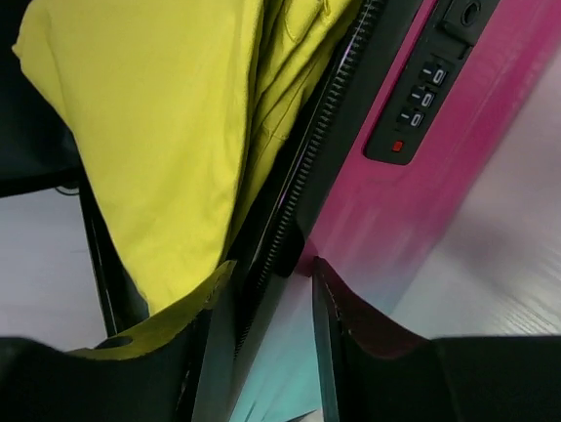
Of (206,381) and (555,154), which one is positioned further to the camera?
(555,154)

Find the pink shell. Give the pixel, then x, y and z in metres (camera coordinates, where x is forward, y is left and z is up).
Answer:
(484, 154), at (0.174, -0.093, 0.026)

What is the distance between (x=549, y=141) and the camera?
15.9 centimetres

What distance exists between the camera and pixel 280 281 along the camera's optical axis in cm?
13.7

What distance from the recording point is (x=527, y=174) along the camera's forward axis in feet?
0.55

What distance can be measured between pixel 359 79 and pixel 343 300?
61 millimetres

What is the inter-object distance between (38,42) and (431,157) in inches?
13.67

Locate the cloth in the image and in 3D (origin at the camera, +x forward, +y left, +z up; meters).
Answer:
(162, 105), at (0.255, 0.077, 0.069)

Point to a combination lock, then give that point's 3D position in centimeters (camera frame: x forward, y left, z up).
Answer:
(420, 101), at (12.4, -4.6, 3.6)

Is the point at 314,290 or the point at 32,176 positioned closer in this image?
the point at 314,290

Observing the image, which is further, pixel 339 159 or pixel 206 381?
pixel 339 159

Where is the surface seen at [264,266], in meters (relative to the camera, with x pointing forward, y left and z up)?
(0.130, 0.005, -0.019)

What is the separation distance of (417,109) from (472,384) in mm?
110

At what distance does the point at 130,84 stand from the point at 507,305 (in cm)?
27.1

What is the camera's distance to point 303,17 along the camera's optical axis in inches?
4.63

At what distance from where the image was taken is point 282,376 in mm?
191

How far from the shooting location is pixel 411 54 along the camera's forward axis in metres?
0.11

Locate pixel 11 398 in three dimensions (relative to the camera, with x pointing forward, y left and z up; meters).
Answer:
(0.032, 0.022, -0.015)

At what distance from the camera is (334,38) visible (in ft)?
0.40

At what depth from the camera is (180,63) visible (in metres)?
0.24
